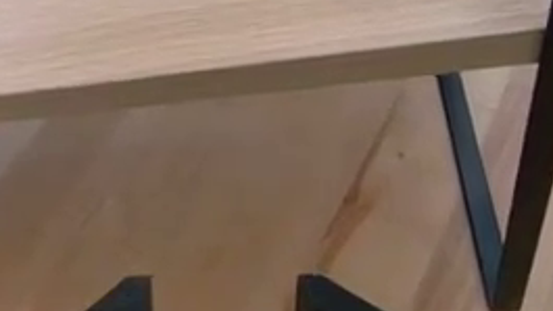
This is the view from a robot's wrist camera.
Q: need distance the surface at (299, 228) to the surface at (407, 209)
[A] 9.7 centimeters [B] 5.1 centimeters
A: [B]
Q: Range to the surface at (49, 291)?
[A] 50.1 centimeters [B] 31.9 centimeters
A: [B]
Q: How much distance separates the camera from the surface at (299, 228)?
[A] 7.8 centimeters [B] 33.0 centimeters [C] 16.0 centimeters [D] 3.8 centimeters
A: [B]
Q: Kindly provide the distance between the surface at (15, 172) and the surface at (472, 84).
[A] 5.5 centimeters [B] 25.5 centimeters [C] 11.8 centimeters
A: [B]
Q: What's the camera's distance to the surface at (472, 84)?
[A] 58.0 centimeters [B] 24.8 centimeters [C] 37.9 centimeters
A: [C]
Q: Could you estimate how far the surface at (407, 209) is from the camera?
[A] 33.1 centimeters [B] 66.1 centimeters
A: [A]
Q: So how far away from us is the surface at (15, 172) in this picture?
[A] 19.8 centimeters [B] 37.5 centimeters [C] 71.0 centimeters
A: [B]
